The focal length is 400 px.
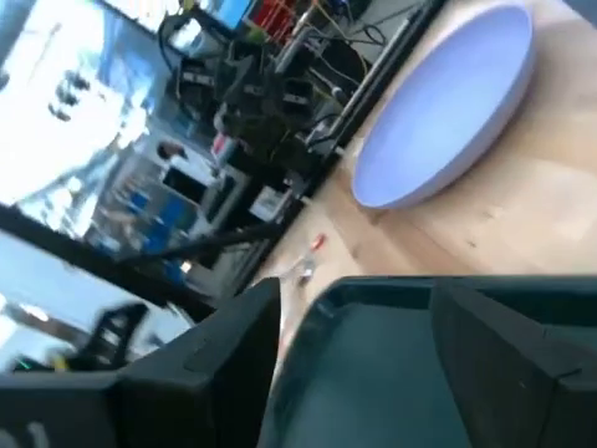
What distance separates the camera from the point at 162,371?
6.0cm

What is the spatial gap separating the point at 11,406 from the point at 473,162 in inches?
14.89

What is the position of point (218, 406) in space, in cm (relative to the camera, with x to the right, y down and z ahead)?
(-1.2, 2.8, 6.3)

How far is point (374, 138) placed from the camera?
1.886ft

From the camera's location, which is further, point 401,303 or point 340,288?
point 340,288

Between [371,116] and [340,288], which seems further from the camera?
[371,116]

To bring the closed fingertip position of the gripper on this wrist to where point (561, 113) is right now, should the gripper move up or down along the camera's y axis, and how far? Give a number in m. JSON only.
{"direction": "up", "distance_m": 0.106}

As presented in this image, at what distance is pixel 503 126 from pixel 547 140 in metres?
0.04

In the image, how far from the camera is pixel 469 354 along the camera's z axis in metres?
0.08

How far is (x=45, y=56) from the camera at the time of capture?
335.0 cm

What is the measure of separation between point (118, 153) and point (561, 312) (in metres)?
3.88

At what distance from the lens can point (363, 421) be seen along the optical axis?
321mm

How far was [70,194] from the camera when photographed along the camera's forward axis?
11.879ft

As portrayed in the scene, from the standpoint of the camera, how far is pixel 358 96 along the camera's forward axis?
764 mm

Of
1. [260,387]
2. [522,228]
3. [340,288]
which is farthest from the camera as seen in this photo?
[340,288]

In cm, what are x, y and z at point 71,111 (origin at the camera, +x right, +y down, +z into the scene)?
(-191.6, -95.2, 348.0)

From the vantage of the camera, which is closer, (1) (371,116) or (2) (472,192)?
(2) (472,192)

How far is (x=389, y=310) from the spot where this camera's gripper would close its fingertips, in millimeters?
273

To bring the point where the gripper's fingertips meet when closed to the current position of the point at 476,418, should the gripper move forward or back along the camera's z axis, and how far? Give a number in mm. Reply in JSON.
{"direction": "back", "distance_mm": 27}

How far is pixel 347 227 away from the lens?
54.9cm

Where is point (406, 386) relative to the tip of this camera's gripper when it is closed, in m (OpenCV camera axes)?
(0.066, 0.104, 0.192)

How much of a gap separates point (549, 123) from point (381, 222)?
208 millimetres

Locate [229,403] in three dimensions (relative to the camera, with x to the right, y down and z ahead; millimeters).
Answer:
(-12, 30, 68)

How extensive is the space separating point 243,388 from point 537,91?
0.38 metres

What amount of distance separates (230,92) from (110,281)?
1.444 ft

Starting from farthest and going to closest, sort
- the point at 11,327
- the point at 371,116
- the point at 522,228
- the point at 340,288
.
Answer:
the point at 11,327, the point at 371,116, the point at 340,288, the point at 522,228

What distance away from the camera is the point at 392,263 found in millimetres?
408
